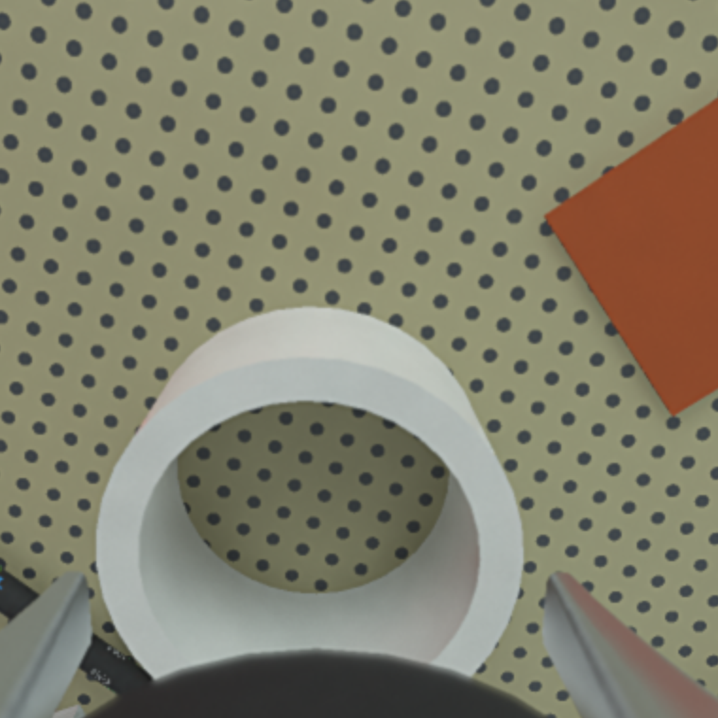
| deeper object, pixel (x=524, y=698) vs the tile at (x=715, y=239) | pixel (x=524, y=698) |
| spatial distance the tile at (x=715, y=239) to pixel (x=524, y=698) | 0.144 m |
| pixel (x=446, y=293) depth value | 0.215 m |
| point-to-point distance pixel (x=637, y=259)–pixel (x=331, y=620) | 0.125 m |
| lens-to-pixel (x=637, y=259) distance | 0.212 m |
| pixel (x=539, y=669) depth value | 0.247 m |
